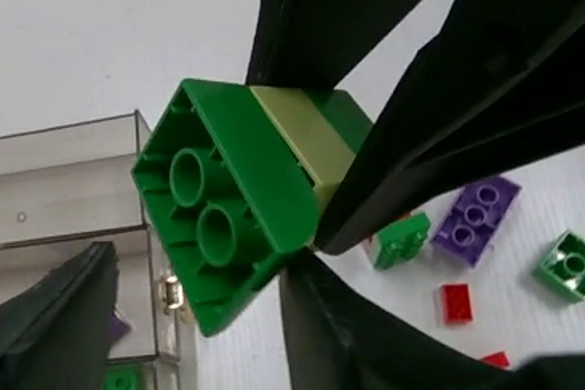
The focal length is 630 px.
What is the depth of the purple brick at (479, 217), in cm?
38.6
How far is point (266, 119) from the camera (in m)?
0.145
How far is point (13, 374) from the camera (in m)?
0.080
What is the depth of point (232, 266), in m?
0.132
